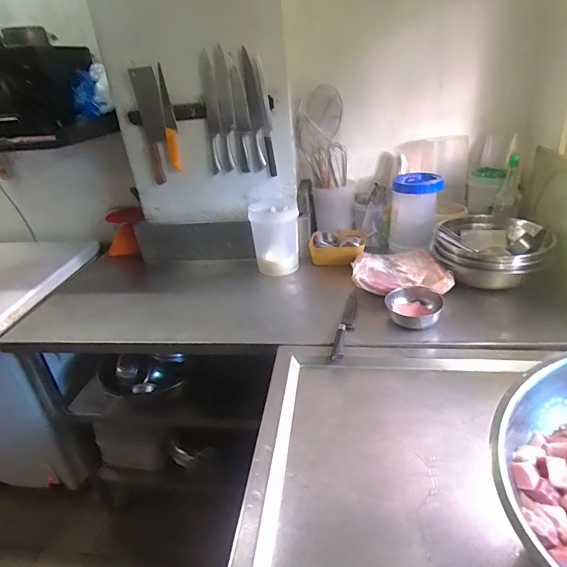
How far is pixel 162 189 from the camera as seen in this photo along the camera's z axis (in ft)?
5.257

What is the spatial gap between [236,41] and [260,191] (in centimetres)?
50.0

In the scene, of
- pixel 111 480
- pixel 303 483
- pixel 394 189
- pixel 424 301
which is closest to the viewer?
pixel 303 483

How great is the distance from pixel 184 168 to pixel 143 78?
343 millimetres

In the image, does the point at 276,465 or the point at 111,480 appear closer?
the point at 276,465

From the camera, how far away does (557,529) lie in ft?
1.639

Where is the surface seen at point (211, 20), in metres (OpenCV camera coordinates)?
(-0.257, -0.935, 1.428)

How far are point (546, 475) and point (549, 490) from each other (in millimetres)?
25

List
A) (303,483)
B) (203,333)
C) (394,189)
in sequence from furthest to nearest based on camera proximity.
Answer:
(394,189), (203,333), (303,483)

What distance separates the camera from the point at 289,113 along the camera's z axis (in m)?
1.396

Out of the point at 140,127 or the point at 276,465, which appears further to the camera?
the point at 140,127

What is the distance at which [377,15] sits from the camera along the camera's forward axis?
1444 mm

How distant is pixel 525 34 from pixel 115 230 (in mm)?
1864

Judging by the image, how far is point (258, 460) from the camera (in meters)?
0.741

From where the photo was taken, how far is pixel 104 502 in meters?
1.751

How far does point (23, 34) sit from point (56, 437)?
1634 millimetres

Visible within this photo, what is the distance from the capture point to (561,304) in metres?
1.115

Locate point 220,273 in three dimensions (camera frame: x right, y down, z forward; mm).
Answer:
(-234, -39, 1494)

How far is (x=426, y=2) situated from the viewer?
4.635ft

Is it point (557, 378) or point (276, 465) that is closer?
point (557, 378)

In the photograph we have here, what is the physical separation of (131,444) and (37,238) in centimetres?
108.2

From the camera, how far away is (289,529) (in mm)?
642

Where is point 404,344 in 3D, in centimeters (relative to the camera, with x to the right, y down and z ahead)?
(31.4, 15.7, 104.0)
